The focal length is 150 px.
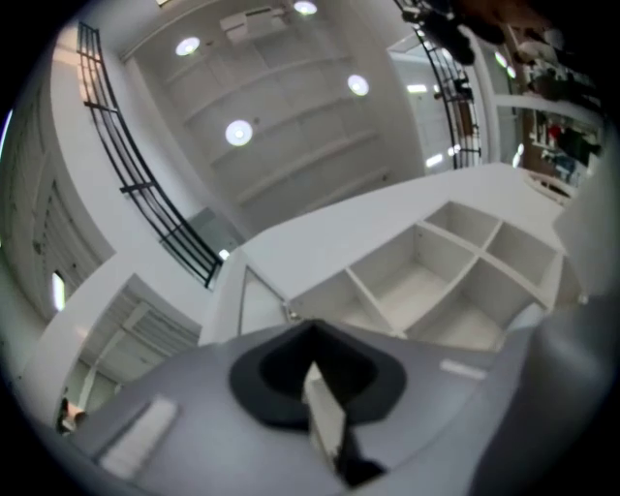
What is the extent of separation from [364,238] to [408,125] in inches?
213.16

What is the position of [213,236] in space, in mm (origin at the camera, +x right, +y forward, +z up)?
(-2534, 3390, 296)

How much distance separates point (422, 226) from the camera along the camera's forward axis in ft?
1.816

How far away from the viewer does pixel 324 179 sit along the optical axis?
459.0 centimetres

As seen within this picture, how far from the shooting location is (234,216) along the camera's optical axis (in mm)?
3537

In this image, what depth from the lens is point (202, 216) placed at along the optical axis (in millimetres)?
2928

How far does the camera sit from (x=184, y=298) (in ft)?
3.484

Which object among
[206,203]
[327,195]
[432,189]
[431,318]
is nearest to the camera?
[431,318]

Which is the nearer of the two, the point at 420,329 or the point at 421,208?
the point at 420,329

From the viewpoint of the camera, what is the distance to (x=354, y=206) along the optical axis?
1531 mm

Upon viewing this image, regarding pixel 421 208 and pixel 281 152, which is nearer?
pixel 421 208

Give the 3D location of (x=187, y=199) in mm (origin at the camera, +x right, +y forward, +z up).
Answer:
(-2606, 2457, 1040)

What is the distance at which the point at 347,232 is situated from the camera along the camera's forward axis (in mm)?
1203

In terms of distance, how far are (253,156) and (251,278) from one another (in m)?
4.494

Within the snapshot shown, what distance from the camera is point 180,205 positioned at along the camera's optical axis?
220.6 cm

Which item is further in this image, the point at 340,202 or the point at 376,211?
the point at 340,202

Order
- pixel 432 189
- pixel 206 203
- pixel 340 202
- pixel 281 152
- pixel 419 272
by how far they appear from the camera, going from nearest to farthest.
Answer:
pixel 419 272, pixel 432 189, pixel 340 202, pixel 206 203, pixel 281 152

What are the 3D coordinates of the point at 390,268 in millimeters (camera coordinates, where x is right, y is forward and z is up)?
(404, 681, -105)

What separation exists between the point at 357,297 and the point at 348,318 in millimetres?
117

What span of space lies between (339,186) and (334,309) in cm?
490.4

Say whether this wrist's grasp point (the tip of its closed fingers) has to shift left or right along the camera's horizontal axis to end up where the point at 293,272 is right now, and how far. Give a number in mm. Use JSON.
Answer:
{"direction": "left", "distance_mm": 144}

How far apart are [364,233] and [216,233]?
3.662m

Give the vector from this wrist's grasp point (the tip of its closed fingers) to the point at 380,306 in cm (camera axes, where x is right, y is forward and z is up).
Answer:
(19.5, 27.9, -11.9)

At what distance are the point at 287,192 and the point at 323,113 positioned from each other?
2.806 metres

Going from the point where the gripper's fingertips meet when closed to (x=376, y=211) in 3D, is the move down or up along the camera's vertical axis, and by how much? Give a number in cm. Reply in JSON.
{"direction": "up", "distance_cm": 38.9}

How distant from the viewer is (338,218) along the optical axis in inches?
58.04

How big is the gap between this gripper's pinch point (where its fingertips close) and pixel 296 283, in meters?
0.897
